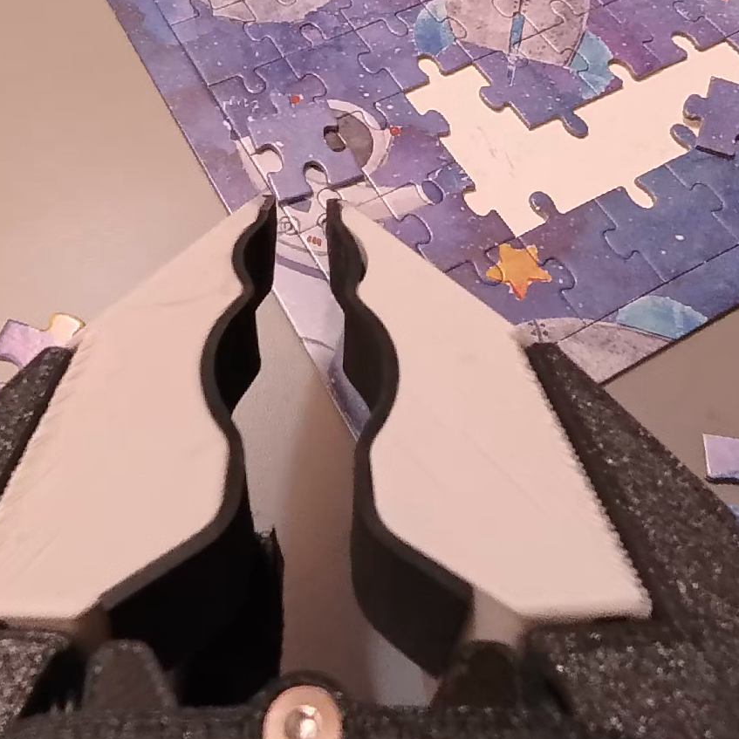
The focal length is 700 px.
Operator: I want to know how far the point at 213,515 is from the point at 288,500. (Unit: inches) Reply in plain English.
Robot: In the real scene, the point at 213,515 and the point at 288,500 are separated by 4.0 inches, point to point.
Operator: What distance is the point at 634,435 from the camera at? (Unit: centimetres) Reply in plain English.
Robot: In camera coordinates, the point at 634,435 has a depth of 8.6 centimetres.
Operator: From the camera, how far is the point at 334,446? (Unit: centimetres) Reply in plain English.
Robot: The point at 334,446 has a depth from the camera of 17.9 centimetres.
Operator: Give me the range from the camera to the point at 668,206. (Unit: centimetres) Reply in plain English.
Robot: Measured from the camera, the point at 668,206 is 21.1 centimetres away.
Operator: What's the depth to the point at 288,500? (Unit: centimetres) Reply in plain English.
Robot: The point at 288,500 has a depth from the camera of 17.4 centimetres.
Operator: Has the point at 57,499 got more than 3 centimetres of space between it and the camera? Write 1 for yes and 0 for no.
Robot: 1
